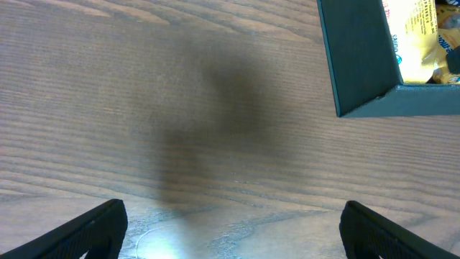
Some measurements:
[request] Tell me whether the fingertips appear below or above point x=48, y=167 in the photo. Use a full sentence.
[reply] In the photo, the fingertips are below point x=48, y=167.
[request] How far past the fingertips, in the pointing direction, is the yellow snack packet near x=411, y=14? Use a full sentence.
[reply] The axial distance from the jaws to the yellow snack packet near x=411, y=14 is 14.6 centimeters.
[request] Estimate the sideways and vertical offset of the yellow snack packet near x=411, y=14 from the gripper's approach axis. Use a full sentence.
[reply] In the gripper's frame, pointing the fingers straight at the yellow snack packet near x=411, y=14 calls for a shift of 15.1 centimeters right and 7.4 centimeters up.
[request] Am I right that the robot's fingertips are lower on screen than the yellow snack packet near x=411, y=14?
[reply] Yes.
